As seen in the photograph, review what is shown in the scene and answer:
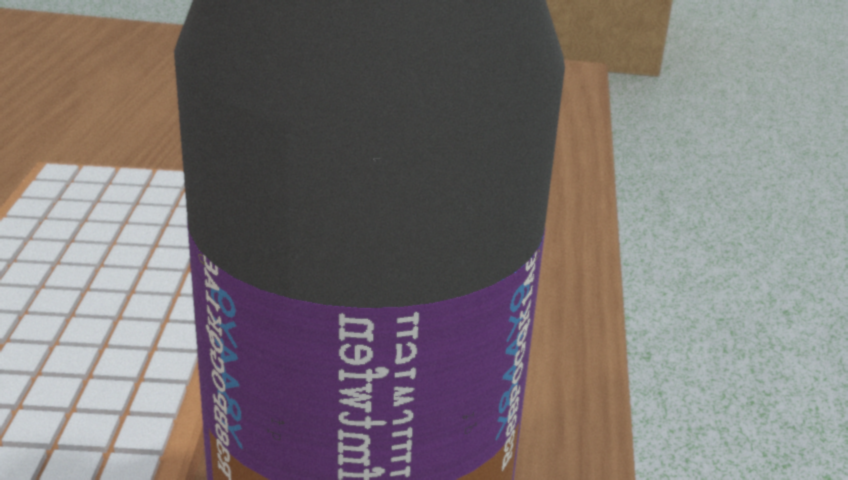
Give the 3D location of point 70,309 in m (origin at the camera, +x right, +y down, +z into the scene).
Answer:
(-0.143, 0.028, 0.410)

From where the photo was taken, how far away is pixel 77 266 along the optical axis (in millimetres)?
437

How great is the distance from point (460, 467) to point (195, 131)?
89 millimetres

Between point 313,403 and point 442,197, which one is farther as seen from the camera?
point 313,403

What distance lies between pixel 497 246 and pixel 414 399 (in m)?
0.04

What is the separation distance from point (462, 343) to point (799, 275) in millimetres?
1860

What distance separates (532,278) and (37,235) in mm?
318

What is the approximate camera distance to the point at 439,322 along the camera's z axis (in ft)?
0.62

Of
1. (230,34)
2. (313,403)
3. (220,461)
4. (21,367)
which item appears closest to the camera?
(230,34)

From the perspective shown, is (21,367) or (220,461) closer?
(220,461)

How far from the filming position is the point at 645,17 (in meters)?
2.72

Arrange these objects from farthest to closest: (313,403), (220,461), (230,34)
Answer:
(220,461) → (313,403) → (230,34)

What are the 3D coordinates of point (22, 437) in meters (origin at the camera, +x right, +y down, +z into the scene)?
(-0.136, 0.067, 0.343)

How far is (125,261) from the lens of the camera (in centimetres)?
44.2

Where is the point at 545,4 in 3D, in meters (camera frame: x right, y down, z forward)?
(0.023, -0.044, 0.189)

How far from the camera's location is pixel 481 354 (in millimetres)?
200

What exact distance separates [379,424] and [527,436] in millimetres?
193

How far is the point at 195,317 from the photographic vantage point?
0.21 m

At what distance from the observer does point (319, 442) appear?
0.20 meters

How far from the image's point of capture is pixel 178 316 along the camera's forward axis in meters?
0.41

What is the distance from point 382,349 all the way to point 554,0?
8.692 feet

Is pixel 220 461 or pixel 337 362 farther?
pixel 220 461

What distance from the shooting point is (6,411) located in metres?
0.35
